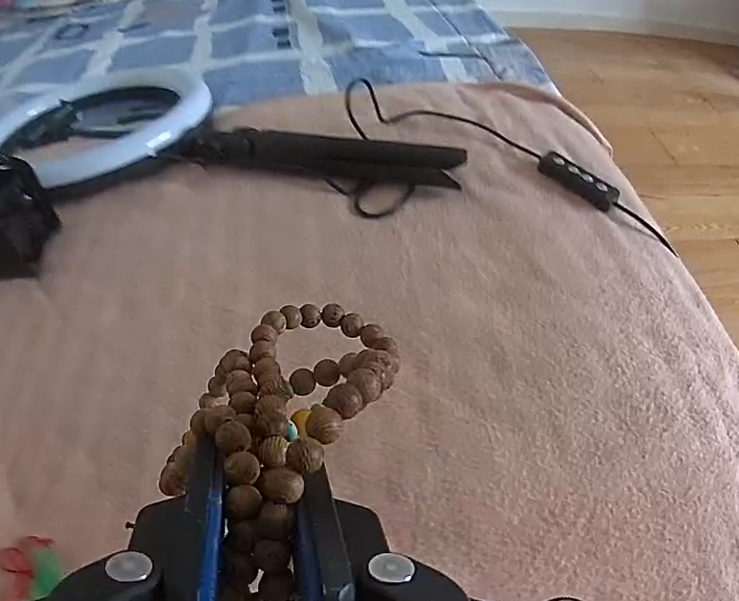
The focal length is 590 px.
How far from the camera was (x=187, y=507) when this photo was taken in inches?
3.41

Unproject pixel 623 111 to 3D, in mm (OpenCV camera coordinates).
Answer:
(611, -427, 1237)

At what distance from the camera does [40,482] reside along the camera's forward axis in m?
0.259

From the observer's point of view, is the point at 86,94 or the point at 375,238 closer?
the point at 375,238

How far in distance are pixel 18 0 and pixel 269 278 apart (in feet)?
3.103

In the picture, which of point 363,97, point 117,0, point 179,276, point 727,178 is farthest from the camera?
point 727,178

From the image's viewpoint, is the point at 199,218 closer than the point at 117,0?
Yes

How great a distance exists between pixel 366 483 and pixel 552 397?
0.110 metres

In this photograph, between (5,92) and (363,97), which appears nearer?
(363,97)

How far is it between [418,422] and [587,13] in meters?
1.694

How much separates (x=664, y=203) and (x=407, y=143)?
2.529 ft

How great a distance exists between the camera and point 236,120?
50.4cm

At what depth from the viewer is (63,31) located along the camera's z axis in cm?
82.5

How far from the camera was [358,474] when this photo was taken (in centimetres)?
27.2

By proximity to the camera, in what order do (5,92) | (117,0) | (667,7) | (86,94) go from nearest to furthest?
(86,94), (5,92), (117,0), (667,7)

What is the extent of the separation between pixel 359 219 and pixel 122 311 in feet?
0.569

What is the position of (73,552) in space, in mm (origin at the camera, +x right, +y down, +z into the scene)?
(-135, 121, 234)

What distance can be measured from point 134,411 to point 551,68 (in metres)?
1.401

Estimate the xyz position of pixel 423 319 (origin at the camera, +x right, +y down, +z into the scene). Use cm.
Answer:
(3.2, 1.1, 34.2)

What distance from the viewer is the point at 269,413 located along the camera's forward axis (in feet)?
0.377

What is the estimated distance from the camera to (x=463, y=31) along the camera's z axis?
0.716 meters

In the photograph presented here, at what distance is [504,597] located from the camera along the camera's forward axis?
22.9 cm

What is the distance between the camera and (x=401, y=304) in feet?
1.152
